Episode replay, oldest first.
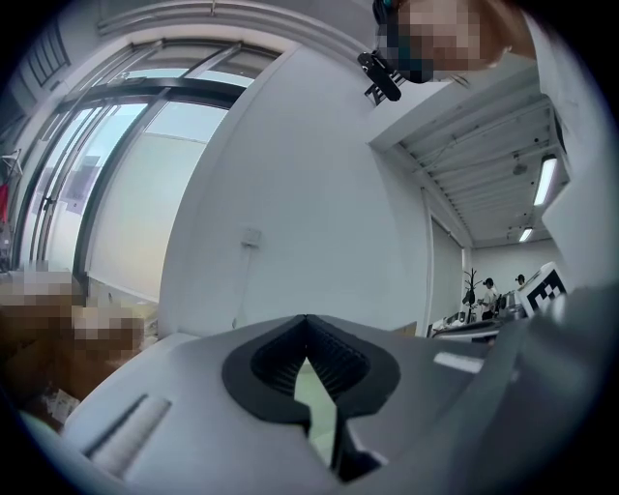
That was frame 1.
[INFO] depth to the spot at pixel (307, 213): 0.813 meters
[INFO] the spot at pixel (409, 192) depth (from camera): 1.446 meters
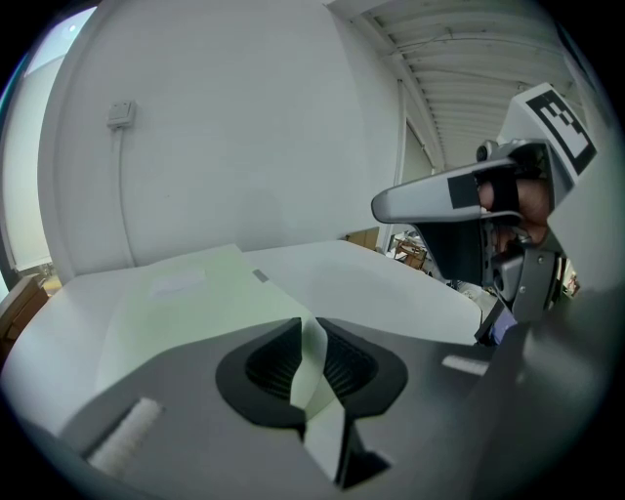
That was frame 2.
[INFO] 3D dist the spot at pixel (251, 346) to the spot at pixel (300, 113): 0.790 meters
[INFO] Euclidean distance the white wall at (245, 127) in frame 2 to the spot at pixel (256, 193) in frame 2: 0.256 meters
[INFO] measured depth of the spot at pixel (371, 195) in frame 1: 1.085 meters
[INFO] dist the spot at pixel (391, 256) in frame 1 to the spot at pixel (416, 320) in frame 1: 0.844 meters
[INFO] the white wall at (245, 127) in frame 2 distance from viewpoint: 0.419 meters
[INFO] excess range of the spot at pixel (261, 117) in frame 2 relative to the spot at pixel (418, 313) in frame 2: 0.173 meters
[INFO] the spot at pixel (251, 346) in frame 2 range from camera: 0.066 meters
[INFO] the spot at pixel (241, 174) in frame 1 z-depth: 0.681 meters
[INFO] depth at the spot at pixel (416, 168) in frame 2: 2.219 meters
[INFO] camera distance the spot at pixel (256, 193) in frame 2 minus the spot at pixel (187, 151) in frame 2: 0.196 meters
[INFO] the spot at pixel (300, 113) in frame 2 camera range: 0.518 meters
